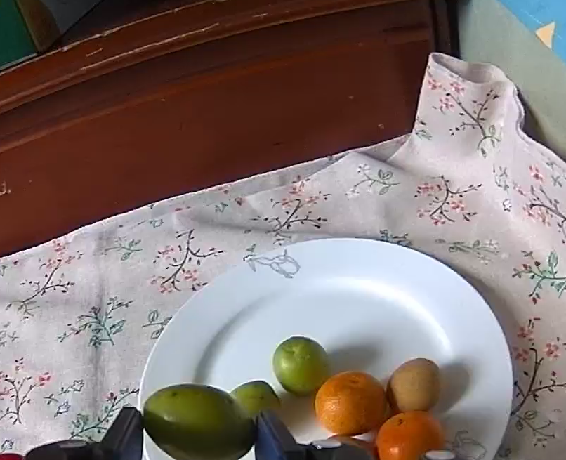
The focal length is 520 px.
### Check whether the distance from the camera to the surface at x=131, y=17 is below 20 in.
yes

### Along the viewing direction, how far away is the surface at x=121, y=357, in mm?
323 mm

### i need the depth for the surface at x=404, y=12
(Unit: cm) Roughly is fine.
36 cm

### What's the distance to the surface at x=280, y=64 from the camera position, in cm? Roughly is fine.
38 cm

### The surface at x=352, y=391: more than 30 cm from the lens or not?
no

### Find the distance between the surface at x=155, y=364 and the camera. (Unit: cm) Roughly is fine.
30 cm

